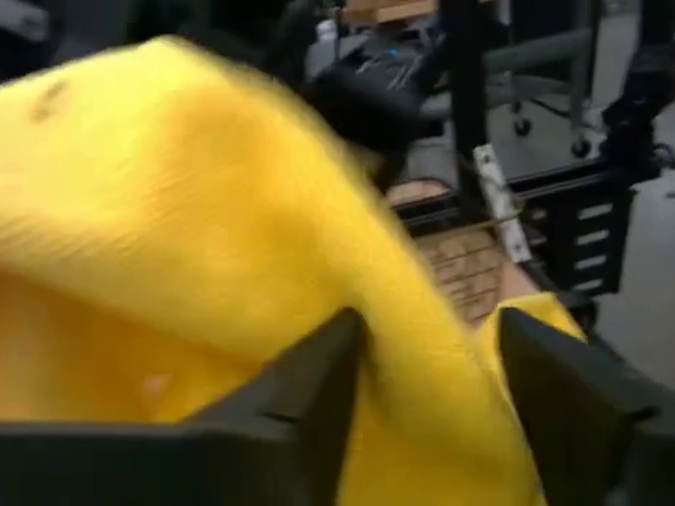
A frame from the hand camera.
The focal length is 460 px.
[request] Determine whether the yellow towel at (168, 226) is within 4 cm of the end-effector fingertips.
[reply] No
